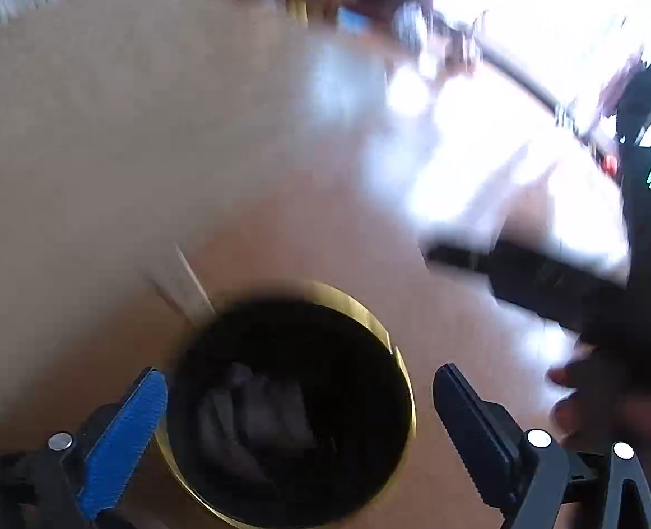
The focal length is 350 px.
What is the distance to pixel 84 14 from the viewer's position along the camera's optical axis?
0.226m

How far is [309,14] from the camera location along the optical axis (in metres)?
1.559

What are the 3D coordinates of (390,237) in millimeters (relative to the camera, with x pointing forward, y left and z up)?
(825, -158, 66)

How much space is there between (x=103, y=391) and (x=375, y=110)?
1.176 meters

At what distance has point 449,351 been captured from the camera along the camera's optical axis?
71.0 centimetres

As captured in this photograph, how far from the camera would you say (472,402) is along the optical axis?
0.287ft

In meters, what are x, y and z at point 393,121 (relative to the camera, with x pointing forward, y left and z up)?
(1.151, -0.250, 0.509)

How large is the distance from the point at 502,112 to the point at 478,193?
110.6 cm

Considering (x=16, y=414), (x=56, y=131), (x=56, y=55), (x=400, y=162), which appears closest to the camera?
(x=56, y=131)

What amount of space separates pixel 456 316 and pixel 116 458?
792mm

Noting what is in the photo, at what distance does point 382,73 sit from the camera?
138.8cm

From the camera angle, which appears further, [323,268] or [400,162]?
[400,162]

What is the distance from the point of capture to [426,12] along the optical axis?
6.015ft

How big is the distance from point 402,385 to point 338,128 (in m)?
0.871

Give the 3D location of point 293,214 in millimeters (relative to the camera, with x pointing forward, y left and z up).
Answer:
(763, 71, 112)

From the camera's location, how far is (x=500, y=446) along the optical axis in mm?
71

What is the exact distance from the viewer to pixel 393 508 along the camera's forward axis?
0.516m

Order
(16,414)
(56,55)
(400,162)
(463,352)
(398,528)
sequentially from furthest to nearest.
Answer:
(400,162), (463,352), (398,528), (16,414), (56,55)

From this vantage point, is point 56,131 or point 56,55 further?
point 56,55

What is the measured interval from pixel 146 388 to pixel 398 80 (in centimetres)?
162.5

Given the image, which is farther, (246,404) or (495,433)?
(246,404)

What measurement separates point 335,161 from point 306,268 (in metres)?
0.370

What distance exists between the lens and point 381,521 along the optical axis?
1.630 feet
